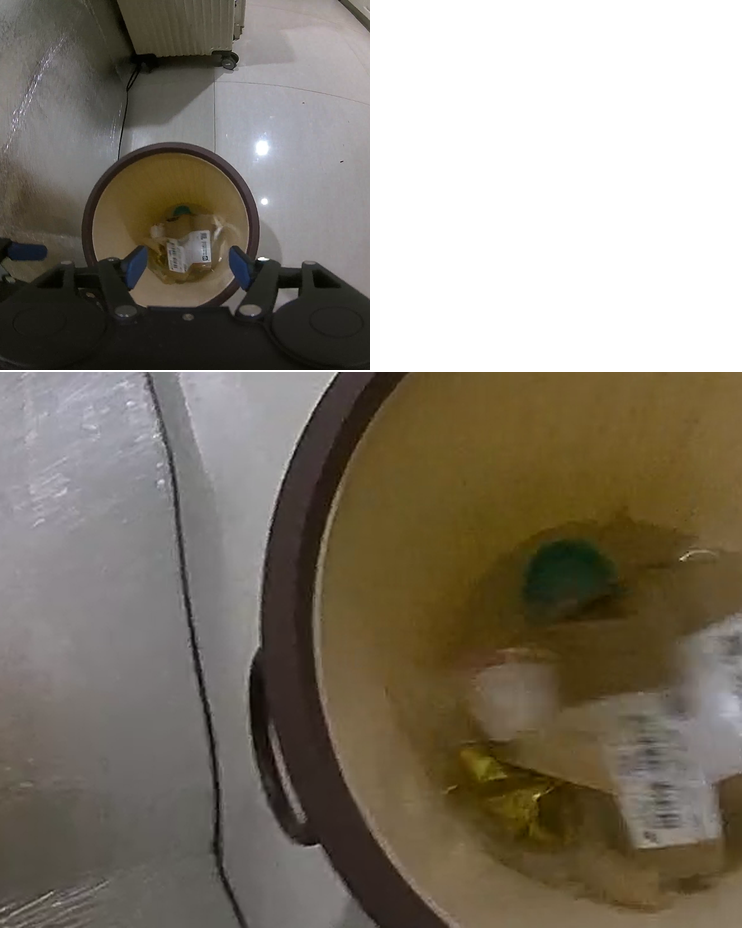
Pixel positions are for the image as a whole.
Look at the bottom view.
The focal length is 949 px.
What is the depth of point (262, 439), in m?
0.49
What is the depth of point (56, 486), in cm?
32.6
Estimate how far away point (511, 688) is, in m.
0.43
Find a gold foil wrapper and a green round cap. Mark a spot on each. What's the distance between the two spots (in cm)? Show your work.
Gold foil wrapper: pixel (503, 803), depth ≈ 46.5 cm
Green round cap: pixel (566, 576), depth ≈ 47.6 cm
Offset across the image ≈ 11.9 cm
Depth offset = 47.6 − 46.5 = 1.1 cm
Distance = √(offset across the image² + depth offset²) = √(11.9² + 1.1²) = 12.0 cm
